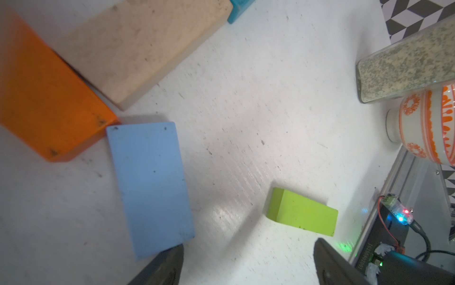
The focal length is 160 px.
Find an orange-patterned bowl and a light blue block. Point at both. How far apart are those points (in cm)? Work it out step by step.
Orange-patterned bowl: at (420, 123), depth ≈ 19.2 cm
Light blue block: at (144, 144), depth ≈ 7.6 cm
Gap across the image ≈ 26.7 cm
Depth gap = 19.2 − 7.6 = 11.6 cm
Total distance = √(gap across the image² + depth gap²) = √(26.7² + 11.6²) = 29.1 cm
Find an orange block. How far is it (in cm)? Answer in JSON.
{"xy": [52, 112], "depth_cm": 6.0}
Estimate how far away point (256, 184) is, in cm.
12.0
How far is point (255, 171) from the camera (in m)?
0.119
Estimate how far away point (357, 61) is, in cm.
19.6
